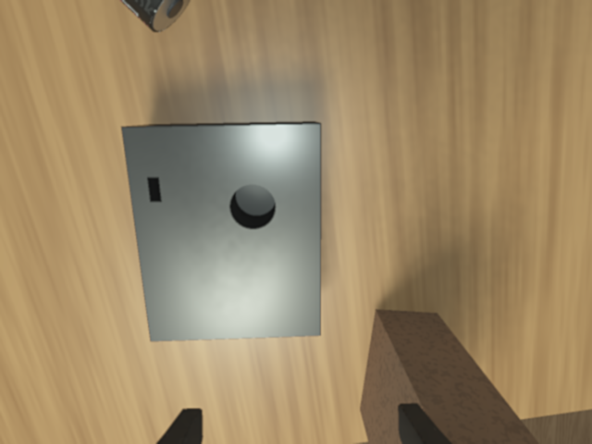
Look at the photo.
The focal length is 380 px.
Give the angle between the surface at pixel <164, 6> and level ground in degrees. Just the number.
87

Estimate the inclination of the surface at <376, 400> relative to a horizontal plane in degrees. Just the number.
90

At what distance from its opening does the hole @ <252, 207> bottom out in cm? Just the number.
2

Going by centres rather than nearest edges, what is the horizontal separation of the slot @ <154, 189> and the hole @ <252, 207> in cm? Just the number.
4

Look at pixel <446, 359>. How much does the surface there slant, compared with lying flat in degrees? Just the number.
90

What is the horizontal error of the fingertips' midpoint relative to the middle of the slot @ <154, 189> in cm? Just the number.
9

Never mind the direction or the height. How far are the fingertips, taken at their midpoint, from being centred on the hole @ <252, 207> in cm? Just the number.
6

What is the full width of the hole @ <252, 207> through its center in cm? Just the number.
2

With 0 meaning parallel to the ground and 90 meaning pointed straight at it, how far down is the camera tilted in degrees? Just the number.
74

